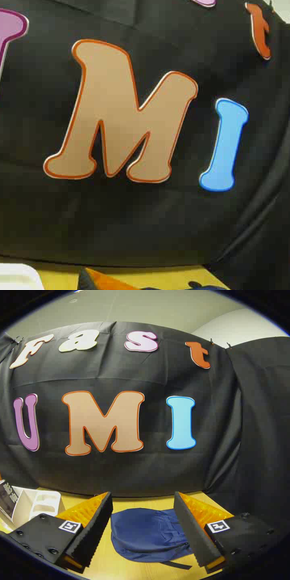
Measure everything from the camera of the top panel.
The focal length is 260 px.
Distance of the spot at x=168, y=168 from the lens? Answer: About 23.1 in.
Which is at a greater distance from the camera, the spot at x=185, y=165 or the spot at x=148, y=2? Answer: The spot at x=185, y=165.
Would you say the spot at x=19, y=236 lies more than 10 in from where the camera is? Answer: Yes.
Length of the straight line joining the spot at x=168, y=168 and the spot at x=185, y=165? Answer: About 2.3 in.
